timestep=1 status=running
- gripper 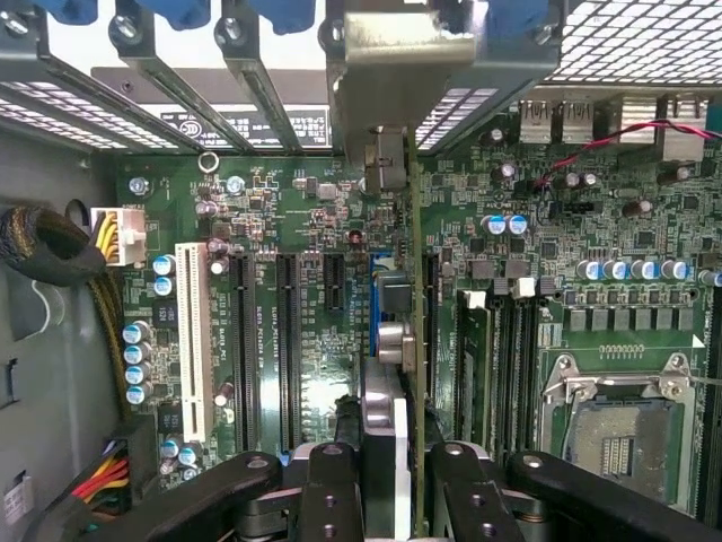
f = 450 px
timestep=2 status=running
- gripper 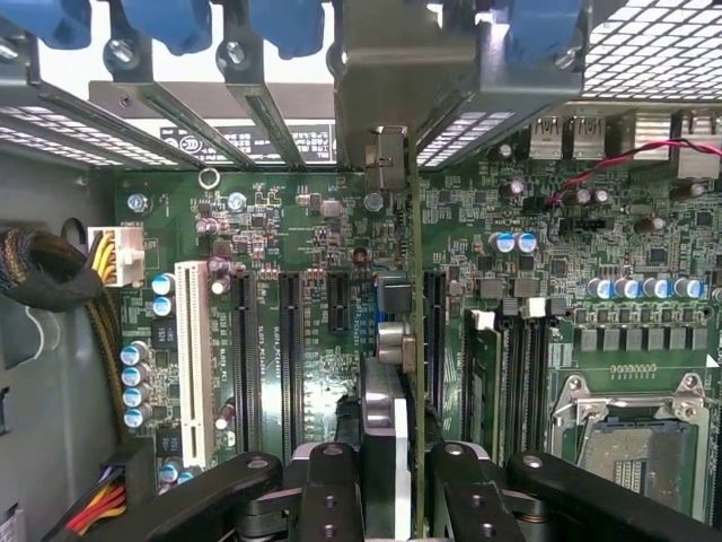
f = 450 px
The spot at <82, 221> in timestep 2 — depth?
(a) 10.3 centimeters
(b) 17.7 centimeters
b
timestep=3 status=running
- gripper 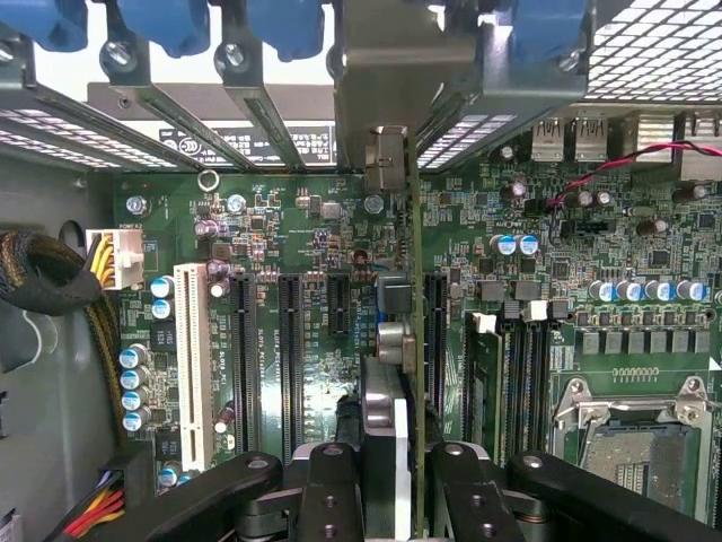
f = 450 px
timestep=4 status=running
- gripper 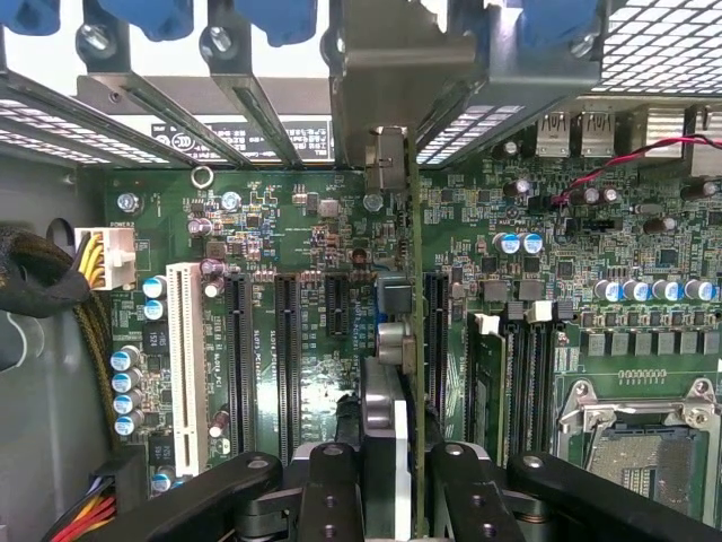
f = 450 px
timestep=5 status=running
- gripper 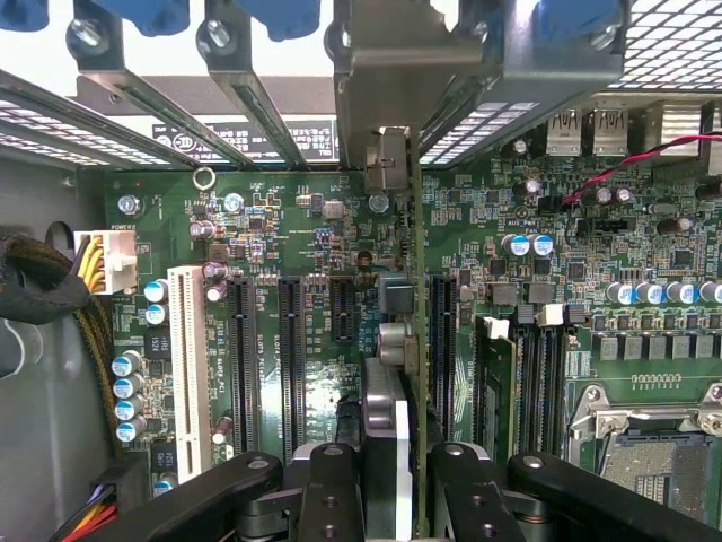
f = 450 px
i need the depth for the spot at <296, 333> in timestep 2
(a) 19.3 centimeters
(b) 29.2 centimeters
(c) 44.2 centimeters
a
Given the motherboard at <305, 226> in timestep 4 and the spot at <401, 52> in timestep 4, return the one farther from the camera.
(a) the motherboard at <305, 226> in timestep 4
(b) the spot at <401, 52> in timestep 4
a
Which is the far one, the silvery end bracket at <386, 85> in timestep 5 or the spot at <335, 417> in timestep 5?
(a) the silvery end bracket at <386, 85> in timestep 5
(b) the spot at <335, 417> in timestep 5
b
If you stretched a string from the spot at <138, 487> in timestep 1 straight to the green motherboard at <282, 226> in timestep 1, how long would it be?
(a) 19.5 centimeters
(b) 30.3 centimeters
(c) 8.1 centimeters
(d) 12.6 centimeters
d
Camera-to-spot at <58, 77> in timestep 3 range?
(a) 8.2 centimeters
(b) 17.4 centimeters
a
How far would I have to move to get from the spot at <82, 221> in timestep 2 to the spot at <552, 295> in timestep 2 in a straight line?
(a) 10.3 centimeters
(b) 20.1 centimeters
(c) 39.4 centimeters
b
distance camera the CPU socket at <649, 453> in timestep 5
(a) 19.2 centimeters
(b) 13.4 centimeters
a
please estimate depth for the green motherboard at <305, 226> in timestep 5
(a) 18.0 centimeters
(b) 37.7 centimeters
a
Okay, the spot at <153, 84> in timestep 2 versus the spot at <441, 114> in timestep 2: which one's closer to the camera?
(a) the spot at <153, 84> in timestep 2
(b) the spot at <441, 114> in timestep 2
a
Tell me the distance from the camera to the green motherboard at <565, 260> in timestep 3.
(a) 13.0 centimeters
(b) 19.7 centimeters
b
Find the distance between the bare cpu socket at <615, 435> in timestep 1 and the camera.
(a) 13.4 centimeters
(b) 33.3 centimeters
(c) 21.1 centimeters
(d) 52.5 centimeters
c
